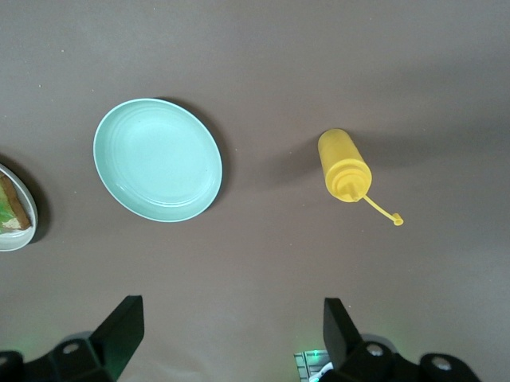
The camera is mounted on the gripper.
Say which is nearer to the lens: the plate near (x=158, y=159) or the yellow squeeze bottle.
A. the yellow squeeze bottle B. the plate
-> A.
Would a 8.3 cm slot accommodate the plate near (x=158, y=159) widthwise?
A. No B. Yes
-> A.
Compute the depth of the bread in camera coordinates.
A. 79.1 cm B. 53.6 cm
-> B.
